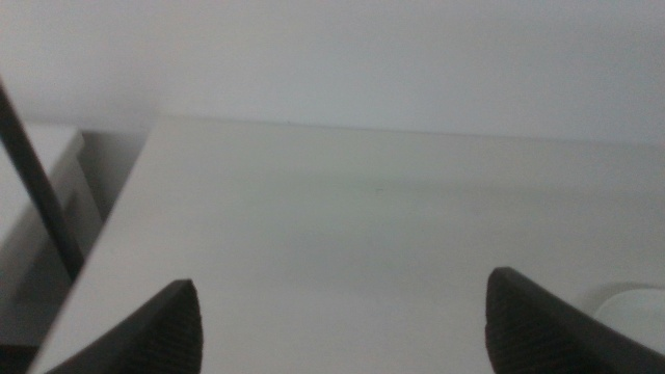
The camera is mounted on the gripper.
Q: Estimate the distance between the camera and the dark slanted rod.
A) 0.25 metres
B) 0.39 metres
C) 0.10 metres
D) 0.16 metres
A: B)
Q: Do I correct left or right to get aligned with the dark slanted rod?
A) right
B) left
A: B)
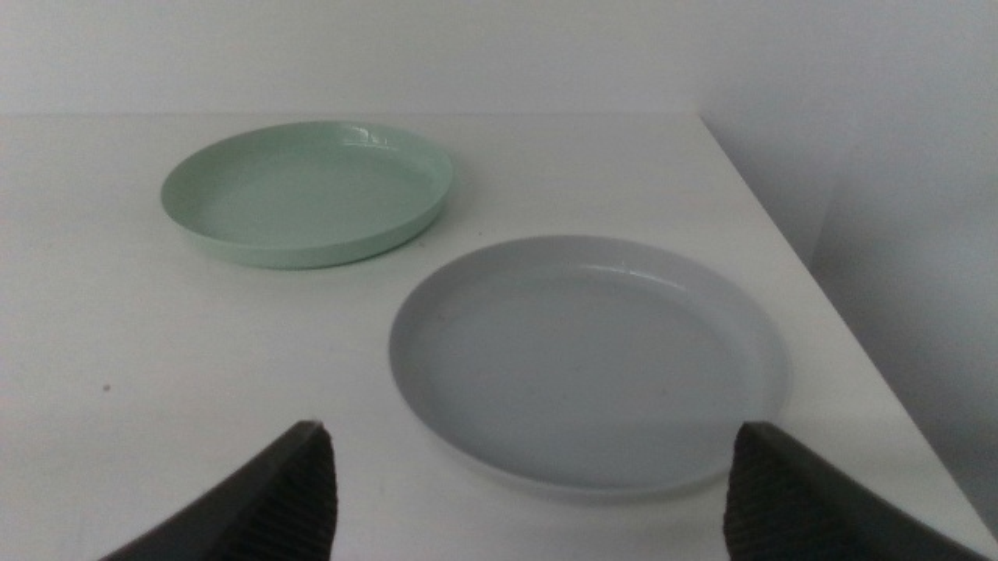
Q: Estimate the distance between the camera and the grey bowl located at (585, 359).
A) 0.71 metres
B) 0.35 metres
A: B)
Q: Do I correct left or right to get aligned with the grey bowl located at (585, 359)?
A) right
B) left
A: A)
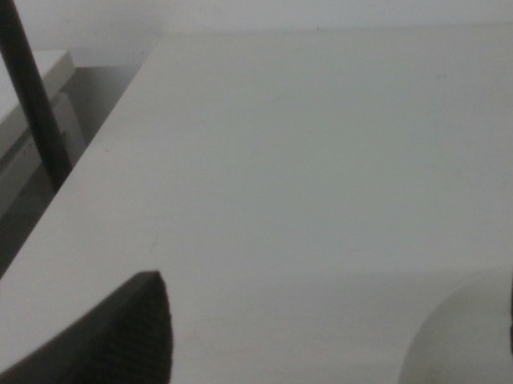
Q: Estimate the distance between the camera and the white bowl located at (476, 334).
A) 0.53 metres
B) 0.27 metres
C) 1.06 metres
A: B)
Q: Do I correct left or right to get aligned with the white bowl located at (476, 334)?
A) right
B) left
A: A)
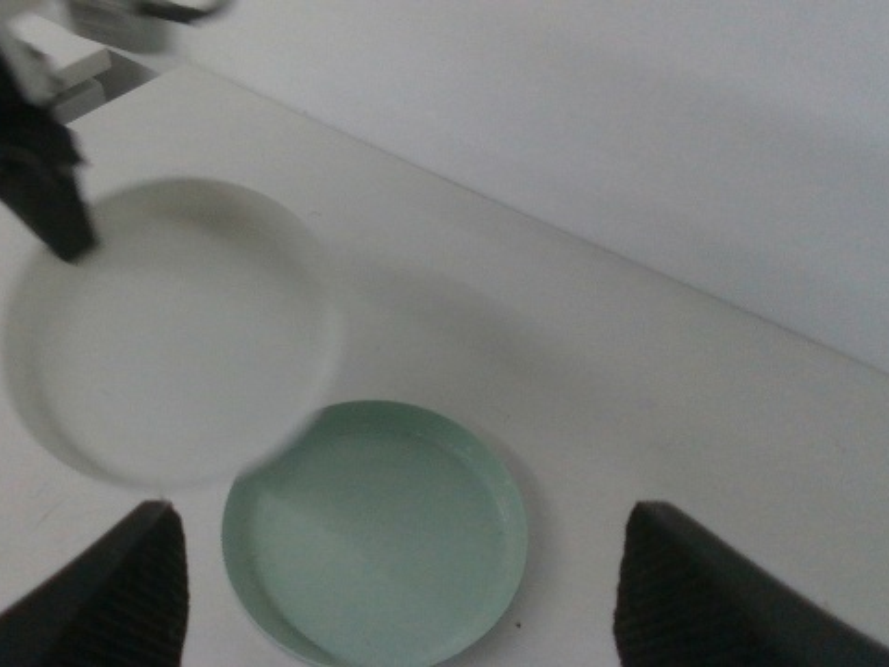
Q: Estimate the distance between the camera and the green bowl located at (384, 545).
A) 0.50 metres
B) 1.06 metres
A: A)
